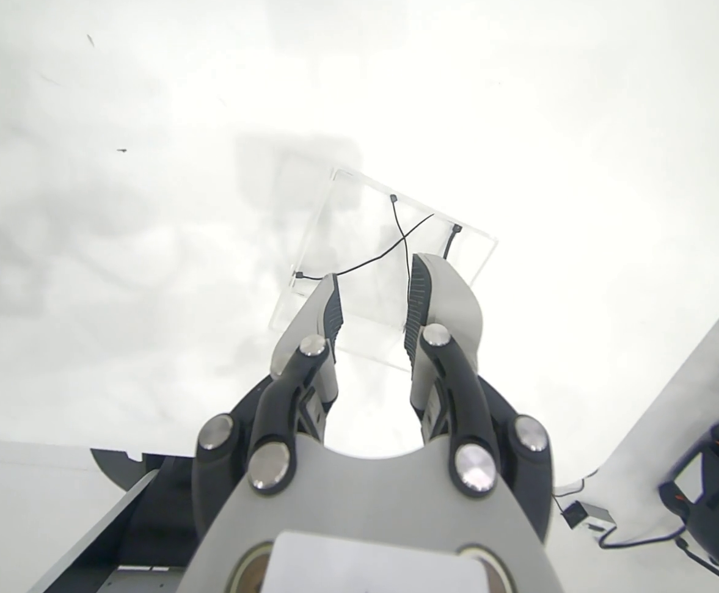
How much deeper does the surface at (611,29) sit in the image than the surface at (518,578)? A rough figure will do. Tell me briefly.
=> The front-to-back separation from the surface at (518,578) back to the surface at (611,29) is 74 millimeters.
How much deeper does the surface at (80,440) sit in the image than the surface at (399,85)? A rough figure will do. Tell me briefly.
=> The front-to-back separation from the surface at (399,85) back to the surface at (80,440) is 100 millimeters.
Say the depth of the surface at (218,332). A rough figure will do. Tell me briefly.
=> The depth of the surface at (218,332) is 198 millimeters.
Could you estimate how far the surface at (65,388) is from the camera? A rough figure will do. Tell me briefly.
=> From the lens, the surface at (65,388) is about 212 millimeters away.
Could you estimate how far the surface at (587,365) is from the camera? A rough figure will do. Tell me briefly.
=> The range from the camera to the surface at (587,365) is 225 millimeters.
If you measured straight from the surface at (587,365) to the surface at (611,29) with a ruler, what would you get? A rough figure will do. Tell me briefly.
=> Between the surface at (587,365) and the surface at (611,29), the distance is 232 millimeters.
